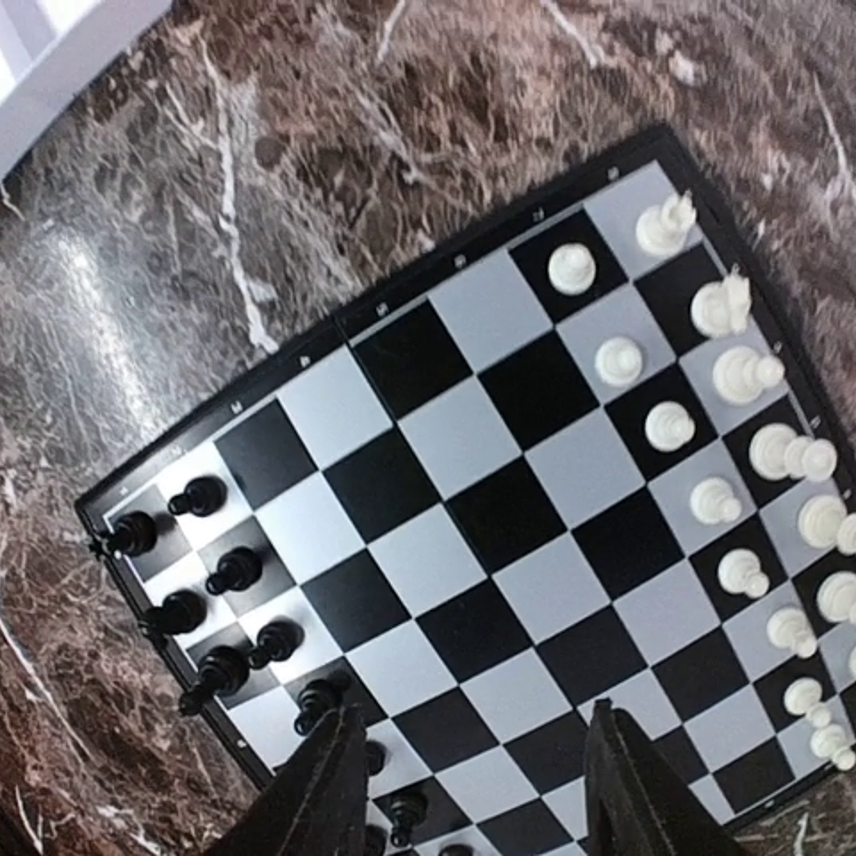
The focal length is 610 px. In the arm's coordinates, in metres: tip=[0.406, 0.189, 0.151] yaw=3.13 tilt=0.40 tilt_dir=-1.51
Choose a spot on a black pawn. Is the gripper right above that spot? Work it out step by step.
Black pawn: pixel (202, 498)
Spot straight below the gripper: (486, 560)
Gap right in the picture ≈ -0.104 m
Gap up in the picture ≈ 0.022 m
Picture right, in the arm's axes = (cos(yaw), sin(yaw)) = (cos(3.13), sin(3.13)) = (-1.000, 0.012)
Picture up, in the arm's axes = (-sin(yaw), cos(yaw)) = (-0.012, -1.000)
Move = gap right × picture right + gap up × picture up = -0.104 × (-1.000, 0.012) + 0.022 × (-0.012, -1.000) = (0.104, -0.023) m
Target = tip + move = (0.406, 0.189) + (0.104, -0.023) = (0.510, 0.166) m
Distance to move = √(0.104² + (-0.023)²) = 0.107 m
Lined up (within 0.02 m)? 0.107 ≥ 0.02, so no
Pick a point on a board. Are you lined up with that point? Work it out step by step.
Board: pixel (460, 509)
Spot straight below the gripper: (486, 560)
Gap right in the picture ≈ -0.009 m
Gap up in the picture ≈ 0.019 m
Picture right, in the arm's axes = (cos(yaw), sin(yaw)) = (cos(3.13), sin(3.13)) = (-1.000, 0.012)
Picture up, in the arm's axes = (-sin(yaw), cos(yaw)) = (-0.012, -1.000)
Move = gap right × picture right + gap up × picture up = -0.009 × (-1.000, 0.012) + 0.019 × (-0.012, -1.000) = (0.009, -0.019) m
Target = tip + move = (0.406, 0.189) + (0.009, -0.019) = (0.415, 0.170) m
Distance to move = √(0.009² + (-0.019)²) = 0.021 m
Lined up (within 0.02 m)? 0.021 ≥ 0.02, so no
